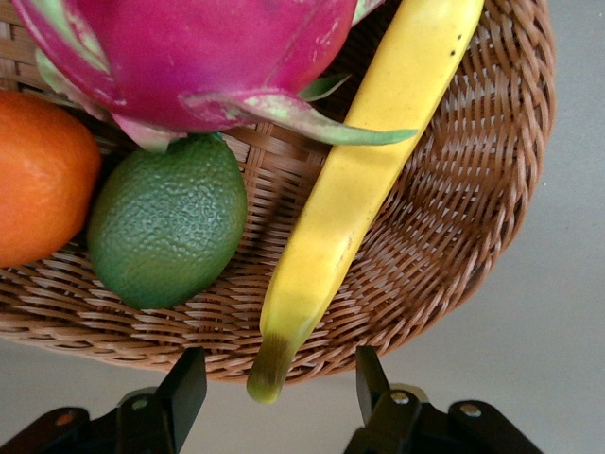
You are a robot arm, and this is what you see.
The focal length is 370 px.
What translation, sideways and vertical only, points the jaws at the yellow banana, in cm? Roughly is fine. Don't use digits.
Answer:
right by four centimetres and up by eight centimetres
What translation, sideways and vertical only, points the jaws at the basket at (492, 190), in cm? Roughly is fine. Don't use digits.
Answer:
right by ten centimetres and up by eight centimetres
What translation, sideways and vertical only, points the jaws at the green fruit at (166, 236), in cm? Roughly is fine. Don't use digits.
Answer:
left by five centimetres and up by six centimetres
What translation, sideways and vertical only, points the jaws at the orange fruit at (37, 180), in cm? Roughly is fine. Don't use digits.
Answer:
left by nine centimetres and up by eight centimetres
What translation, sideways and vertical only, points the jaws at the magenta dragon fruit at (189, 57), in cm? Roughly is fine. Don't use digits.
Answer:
left by two centimetres and up by eleven centimetres
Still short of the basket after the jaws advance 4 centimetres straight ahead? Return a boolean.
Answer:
false
